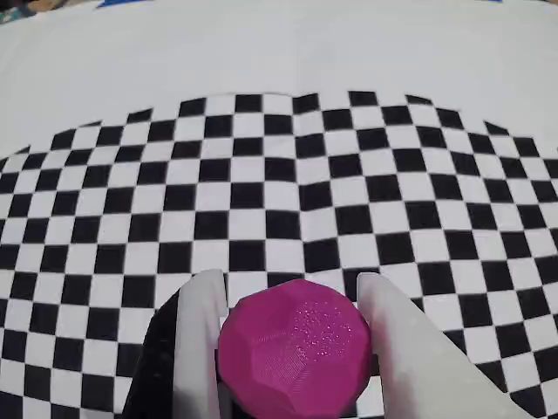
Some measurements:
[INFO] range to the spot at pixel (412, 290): 24.2 centimetres.
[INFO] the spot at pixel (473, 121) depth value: 32.5 centimetres.
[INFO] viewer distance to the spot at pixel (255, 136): 30.6 centimetres.
